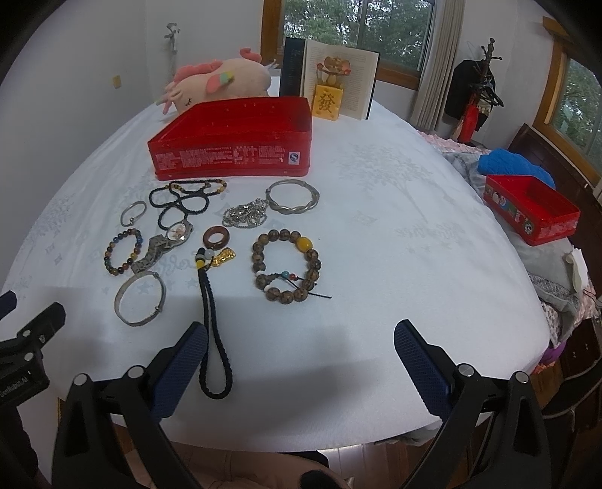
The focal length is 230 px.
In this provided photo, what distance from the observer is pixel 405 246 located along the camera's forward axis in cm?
24.3

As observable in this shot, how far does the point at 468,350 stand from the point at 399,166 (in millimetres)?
323

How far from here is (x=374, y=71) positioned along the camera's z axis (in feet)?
1.406

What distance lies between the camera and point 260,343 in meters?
0.170

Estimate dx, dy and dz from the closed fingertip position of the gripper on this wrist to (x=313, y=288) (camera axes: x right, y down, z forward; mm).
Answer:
(10, -9, 72)

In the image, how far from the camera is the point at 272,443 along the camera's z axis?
4.80 inches

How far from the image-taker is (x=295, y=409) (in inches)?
5.48

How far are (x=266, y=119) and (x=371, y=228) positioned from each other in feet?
1.187

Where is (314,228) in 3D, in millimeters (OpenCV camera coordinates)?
(15, -30, 252)

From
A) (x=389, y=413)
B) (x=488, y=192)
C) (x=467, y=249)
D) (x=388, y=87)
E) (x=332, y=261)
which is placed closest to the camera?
(x=389, y=413)

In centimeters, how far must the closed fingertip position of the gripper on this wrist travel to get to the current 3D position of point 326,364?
5.9

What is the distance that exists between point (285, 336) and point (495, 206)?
1.953 feet

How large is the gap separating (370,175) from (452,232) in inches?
5.97

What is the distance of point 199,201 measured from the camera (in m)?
0.274

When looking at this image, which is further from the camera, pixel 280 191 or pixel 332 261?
pixel 280 191

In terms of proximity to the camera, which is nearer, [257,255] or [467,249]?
[257,255]

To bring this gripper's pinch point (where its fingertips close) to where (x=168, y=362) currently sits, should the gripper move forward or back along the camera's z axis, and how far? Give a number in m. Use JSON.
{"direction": "back", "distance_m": 0.060}

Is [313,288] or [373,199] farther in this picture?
[373,199]

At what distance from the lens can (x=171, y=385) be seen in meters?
0.066

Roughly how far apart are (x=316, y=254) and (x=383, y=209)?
0.125 metres

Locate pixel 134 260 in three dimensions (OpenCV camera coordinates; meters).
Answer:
(-0.187, 0.004, 0.212)

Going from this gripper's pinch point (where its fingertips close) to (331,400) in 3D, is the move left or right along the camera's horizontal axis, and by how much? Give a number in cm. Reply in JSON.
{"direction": "right", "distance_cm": 2.1}

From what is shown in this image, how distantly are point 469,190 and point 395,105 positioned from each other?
1986mm

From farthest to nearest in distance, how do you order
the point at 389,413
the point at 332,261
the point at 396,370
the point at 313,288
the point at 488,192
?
the point at 488,192 → the point at 332,261 → the point at 313,288 → the point at 396,370 → the point at 389,413

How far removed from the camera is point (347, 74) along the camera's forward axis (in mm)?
423

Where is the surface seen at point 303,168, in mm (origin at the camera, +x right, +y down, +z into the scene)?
(4, -123, 308)

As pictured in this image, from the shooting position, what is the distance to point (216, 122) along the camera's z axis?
438 mm
